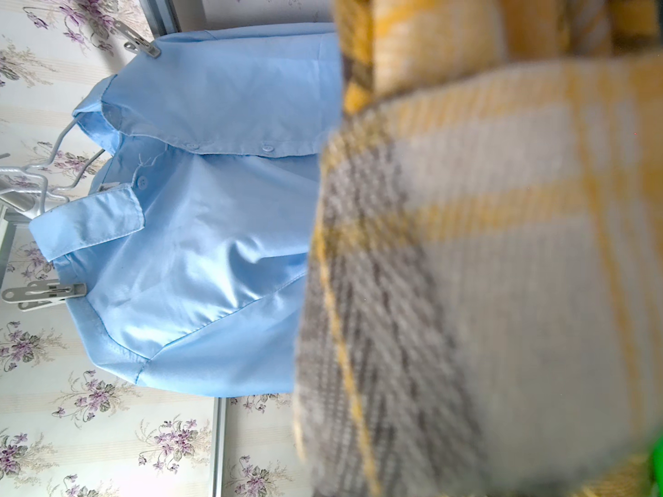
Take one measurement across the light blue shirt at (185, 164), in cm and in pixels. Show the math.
Physical size ≈ 39.9 cm
Opposite edges: (147, 385), (209, 32)
Size in pixels = √((209 - 147)² + (385 - 32)²) = 358 px
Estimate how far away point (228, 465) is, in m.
0.78
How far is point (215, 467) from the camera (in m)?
0.75
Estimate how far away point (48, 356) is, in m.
0.77
